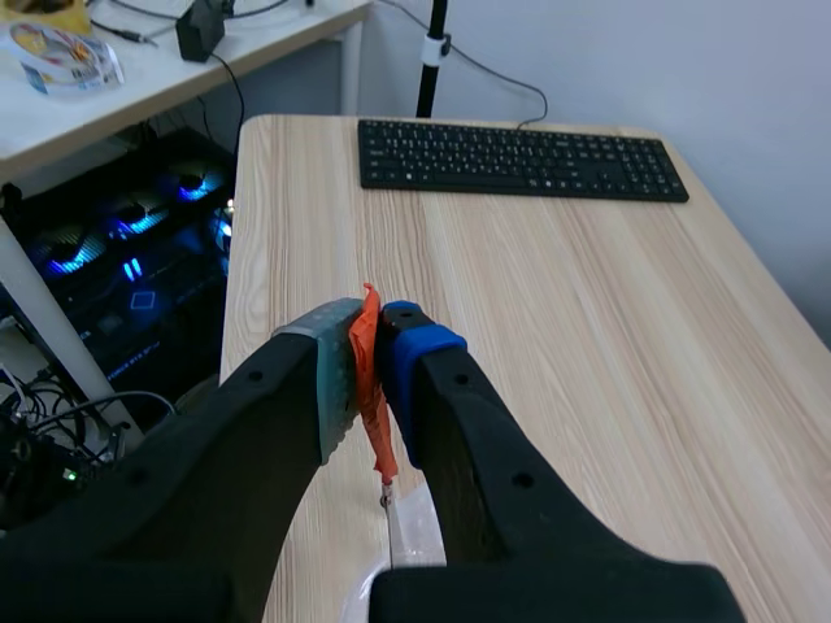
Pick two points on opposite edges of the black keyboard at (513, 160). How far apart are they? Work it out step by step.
Actual span ≈ 40.6 cm
Opposite edges: (359, 153), (674, 168)
Apparent span = √((674 - 359)² + (168 - 153)²) = 315 px
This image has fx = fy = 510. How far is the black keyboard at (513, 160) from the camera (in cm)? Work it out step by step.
Distance from the camera = focal length × actual span / apparent span = 510 × 40.6 / 315 = 65.7 cm
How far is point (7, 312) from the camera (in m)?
0.838
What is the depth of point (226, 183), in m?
0.909
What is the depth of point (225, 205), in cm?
92.3
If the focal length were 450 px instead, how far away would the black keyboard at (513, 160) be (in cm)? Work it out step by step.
Distance from the camera = focal length × actual span / apparent span = 450 × 40.6 / 315 = 58.0 cm
